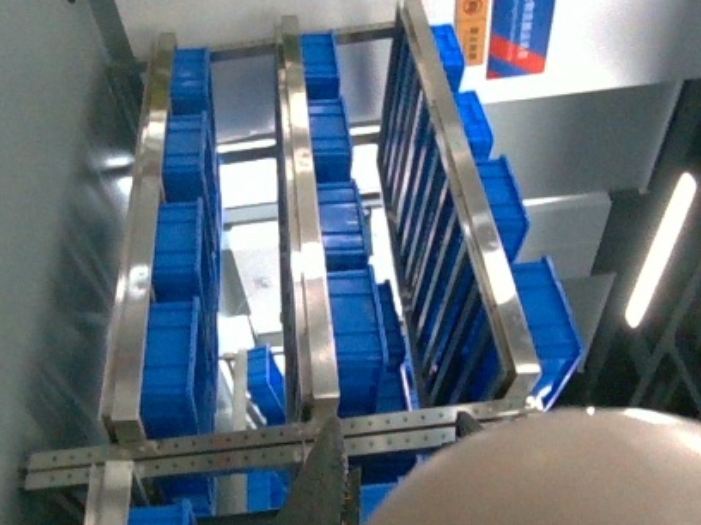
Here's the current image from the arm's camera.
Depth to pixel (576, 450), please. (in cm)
Around 7.6 cm
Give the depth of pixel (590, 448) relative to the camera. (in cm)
Around 7.6 cm
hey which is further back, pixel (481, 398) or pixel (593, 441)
Pixel (481, 398)
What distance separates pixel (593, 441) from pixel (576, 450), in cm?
Around 0.2 cm
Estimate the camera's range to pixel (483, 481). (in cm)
Around 7.6 cm
